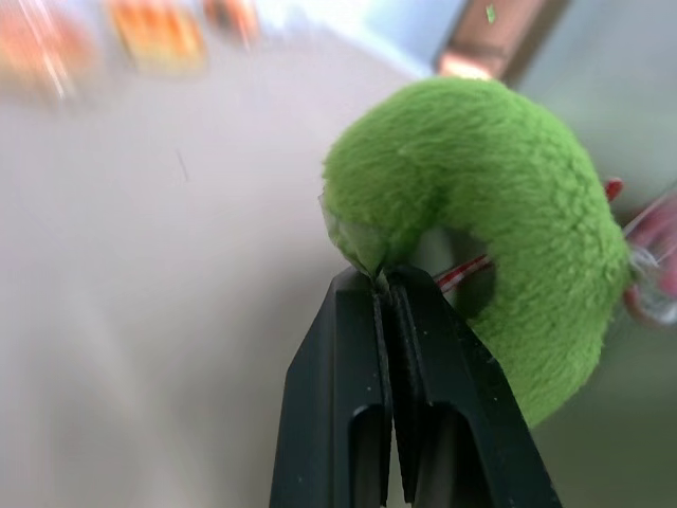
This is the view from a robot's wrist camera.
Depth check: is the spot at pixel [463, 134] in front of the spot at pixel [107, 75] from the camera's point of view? Yes
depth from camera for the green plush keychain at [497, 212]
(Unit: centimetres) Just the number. 8
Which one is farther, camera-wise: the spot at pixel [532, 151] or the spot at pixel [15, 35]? spot at pixel [15, 35]
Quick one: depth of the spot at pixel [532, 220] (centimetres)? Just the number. 8
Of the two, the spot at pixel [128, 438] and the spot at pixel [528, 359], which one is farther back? spot at pixel [128, 438]
